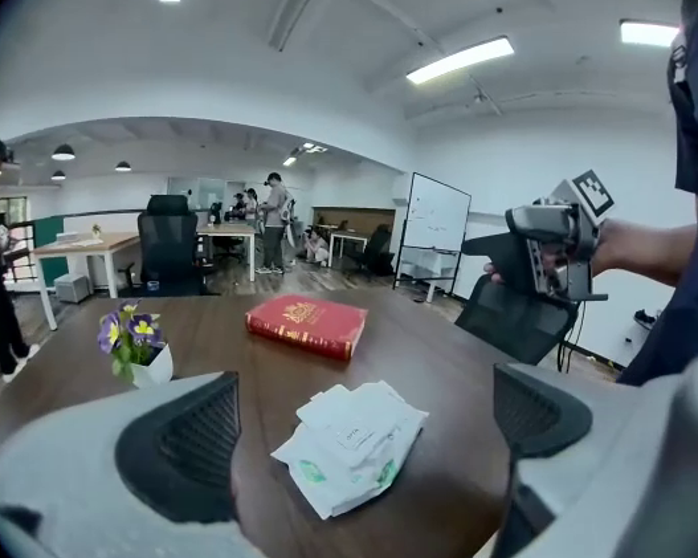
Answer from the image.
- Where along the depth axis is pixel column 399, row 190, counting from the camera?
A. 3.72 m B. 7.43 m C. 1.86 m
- A
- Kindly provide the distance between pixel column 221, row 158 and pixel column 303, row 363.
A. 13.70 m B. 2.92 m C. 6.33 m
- C
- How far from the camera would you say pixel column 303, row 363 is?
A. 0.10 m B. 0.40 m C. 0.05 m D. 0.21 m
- B
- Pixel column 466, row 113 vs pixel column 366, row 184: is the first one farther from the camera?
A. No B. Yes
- A
